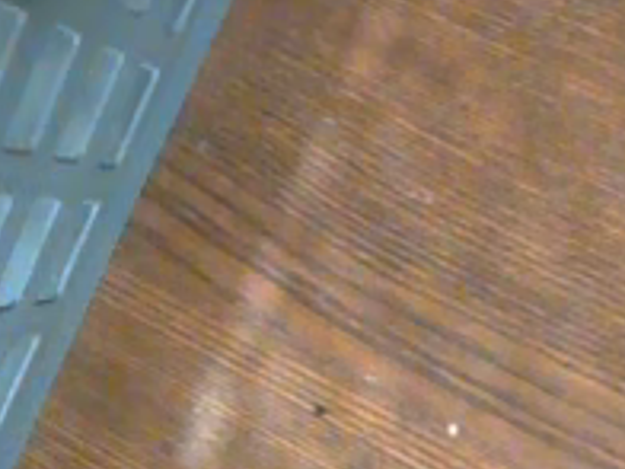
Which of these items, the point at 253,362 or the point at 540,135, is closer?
the point at 540,135

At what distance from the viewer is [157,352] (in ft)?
1.008

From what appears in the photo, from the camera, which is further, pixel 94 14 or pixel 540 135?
pixel 540 135

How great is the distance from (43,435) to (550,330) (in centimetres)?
15.3

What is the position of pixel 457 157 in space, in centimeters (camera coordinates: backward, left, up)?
(-28.2, -4.0, 2.1)

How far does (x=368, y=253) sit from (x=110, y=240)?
0.074 meters

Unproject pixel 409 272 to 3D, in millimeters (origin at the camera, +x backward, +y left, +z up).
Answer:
(-284, -27, -10)

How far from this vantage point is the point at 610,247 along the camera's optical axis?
0.267 meters

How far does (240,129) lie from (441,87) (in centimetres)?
6.0

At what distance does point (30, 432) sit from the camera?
318mm

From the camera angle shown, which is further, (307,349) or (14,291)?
(307,349)

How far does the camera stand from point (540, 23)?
0.277m

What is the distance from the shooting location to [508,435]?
274 millimetres

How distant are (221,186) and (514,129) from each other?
8.6 cm

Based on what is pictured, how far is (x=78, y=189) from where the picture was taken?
254 millimetres

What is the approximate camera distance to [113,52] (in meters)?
0.237

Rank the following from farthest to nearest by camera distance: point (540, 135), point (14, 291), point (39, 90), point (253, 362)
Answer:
point (253, 362) → point (540, 135) → point (14, 291) → point (39, 90)

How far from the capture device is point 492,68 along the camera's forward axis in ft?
0.919

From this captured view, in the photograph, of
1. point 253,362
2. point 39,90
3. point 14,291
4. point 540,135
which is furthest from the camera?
point 253,362

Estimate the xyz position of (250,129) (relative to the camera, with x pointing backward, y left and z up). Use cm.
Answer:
(-30.2, 1.8, 3.1)

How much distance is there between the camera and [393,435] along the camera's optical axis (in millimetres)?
283

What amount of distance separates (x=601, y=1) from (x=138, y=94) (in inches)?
4.92

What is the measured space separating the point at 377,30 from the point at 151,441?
0.134 m
